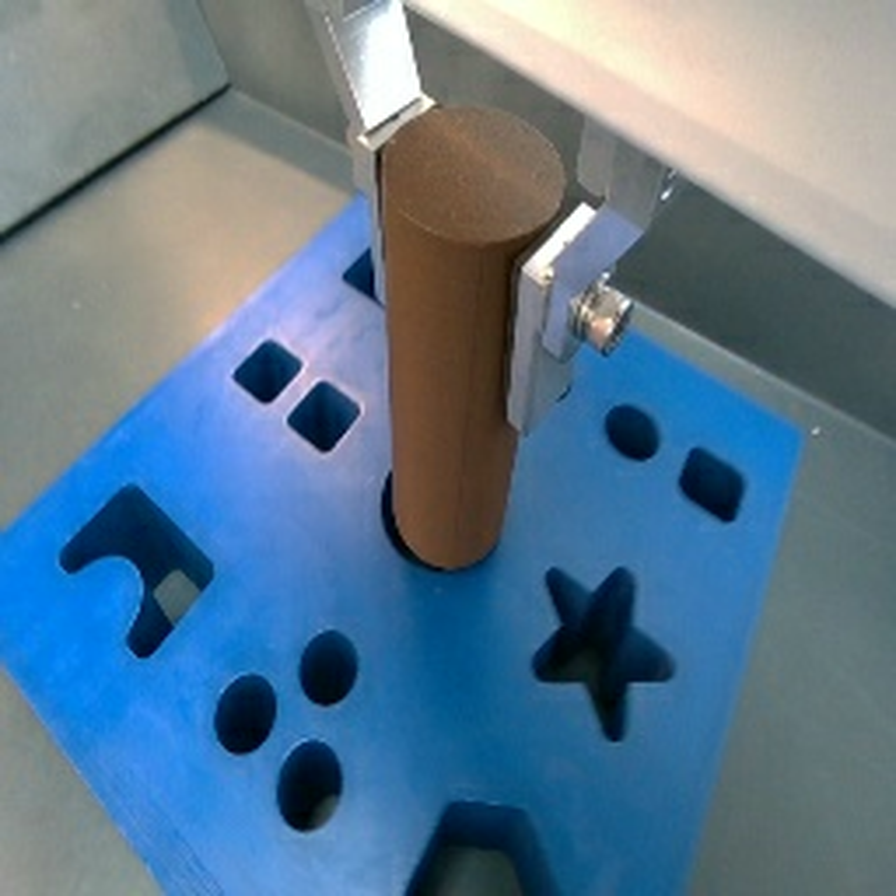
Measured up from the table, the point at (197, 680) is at 2.0 in.
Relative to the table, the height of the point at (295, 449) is 2.0 in.
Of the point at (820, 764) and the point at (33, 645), the point at (33, 645) is higher.
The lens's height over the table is 8.6 in.
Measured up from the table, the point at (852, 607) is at 0.0 in.
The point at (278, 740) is 2.0 in above the table.
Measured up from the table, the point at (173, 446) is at 2.0 in.
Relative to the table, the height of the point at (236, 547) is 2.0 in.
